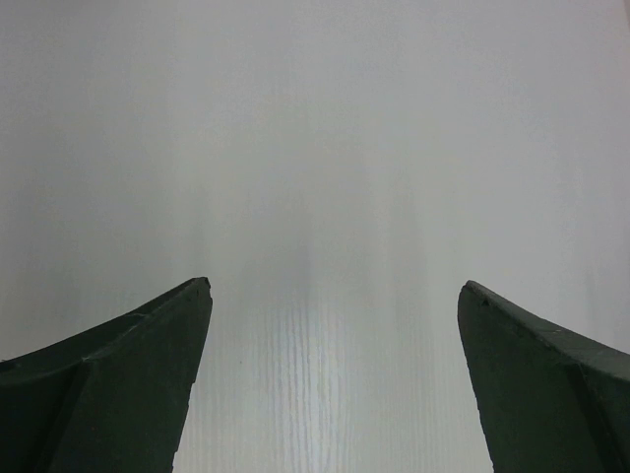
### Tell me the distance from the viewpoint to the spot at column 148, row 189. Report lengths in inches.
~9.9 in

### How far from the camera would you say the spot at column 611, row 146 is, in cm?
~46.3 cm

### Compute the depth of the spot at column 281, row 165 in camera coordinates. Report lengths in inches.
~11.4 in

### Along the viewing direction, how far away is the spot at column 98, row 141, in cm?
~24.5 cm

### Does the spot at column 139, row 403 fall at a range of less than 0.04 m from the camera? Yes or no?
no

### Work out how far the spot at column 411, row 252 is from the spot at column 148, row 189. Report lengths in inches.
~7.4 in

